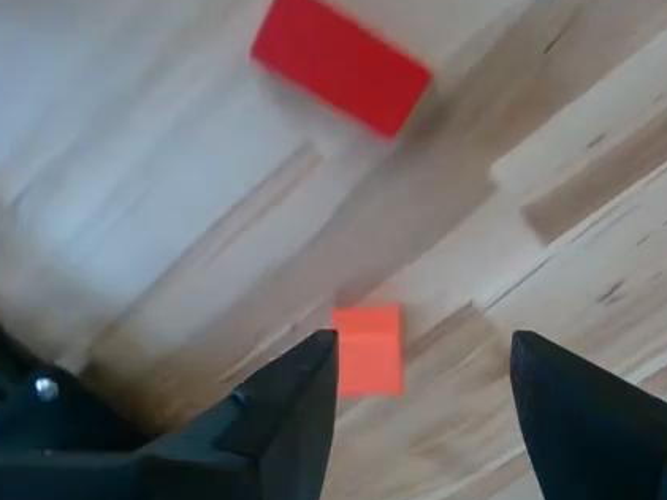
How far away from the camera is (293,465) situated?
72 mm

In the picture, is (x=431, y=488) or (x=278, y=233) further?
(x=431, y=488)

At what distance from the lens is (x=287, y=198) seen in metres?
0.229

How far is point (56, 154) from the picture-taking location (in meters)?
0.234

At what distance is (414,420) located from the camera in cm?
26.4

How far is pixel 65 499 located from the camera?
36 mm

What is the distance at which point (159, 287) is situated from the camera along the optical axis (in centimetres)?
25.2

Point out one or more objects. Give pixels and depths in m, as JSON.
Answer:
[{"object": "orange cube", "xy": [368, 350], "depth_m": 0.213}, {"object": "red bar", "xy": [341, 57], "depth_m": 0.187}]

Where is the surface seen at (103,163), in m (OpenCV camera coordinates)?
(-0.098, -0.037, 0.234)

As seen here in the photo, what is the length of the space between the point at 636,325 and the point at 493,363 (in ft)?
0.229

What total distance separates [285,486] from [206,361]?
0.676ft

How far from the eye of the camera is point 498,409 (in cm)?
25.5

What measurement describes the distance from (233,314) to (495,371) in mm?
132

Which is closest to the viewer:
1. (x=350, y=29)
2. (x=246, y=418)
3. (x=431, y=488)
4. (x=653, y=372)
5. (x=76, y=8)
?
(x=246, y=418)

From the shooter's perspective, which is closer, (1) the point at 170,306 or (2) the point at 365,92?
(2) the point at 365,92

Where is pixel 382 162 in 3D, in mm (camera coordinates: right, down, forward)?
(21, -37, 217)

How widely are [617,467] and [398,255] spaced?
0.171 m

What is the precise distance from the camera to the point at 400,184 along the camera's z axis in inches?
8.64
